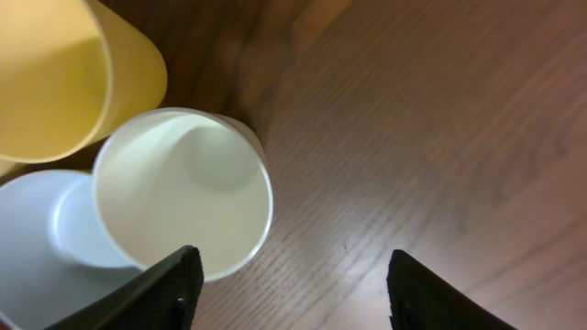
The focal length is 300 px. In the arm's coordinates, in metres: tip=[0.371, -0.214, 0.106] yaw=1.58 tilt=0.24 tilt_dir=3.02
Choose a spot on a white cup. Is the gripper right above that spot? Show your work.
White cup: pixel (174, 192)
Where the gripper would land: (286, 181)
Offset right in the picture ≈ -0.068 m
Offset up in the picture ≈ 0.000 m
Picture right, in the arm's axes = (cos(yaw), sin(yaw)) = (cos(1.58), sin(1.58)) = (-0.009, 1.000)
Picture up, in the arm's axes = (-sin(yaw), cos(yaw)) = (-1.000, -0.009)
Move = offset right · picture right + offset up · picture up = -0.068 · (-0.009, 1.000) + 0.000 · (-1.000, -0.009) = (0.001, -0.068) m
Goal = tip + move = (0.371, -0.214) + (0.001, -0.068) = (0.372, -0.282) m
Distance to move = √(0.001² + (-0.068)²) = 0.068 m
Lined up (within 0.02 m)? 0.068 ≥ 0.02, so no
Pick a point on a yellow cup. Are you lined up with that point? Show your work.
Yellow cup: pixel (84, 73)
Where the gripper would land: (286, 181)
Offset right in the picture ≈ -0.125 m
Offset up in the picture ≈ 0.071 m
Picture right, in the arm's axes = (cos(yaw), sin(yaw)) = (cos(1.58), sin(1.58)) = (-0.009, 1.000)
Picture up, in the arm's axes = (-sin(yaw), cos(yaw)) = (-1.000, -0.009)
Move = offset right · picture right + offset up · picture up = -0.125 · (-0.009, 1.000) + 0.071 · (-1.000, -0.009) = (-0.070, -0.126) m
Goal = tip + move = (0.371, -0.214) + (-0.070, -0.126) = (0.301, -0.340) m
Distance to move = √((-0.070)² + (-0.126)²) = 0.144 m
Lined up (within 0.02 m)? 0.144 ≥ 0.02, so no
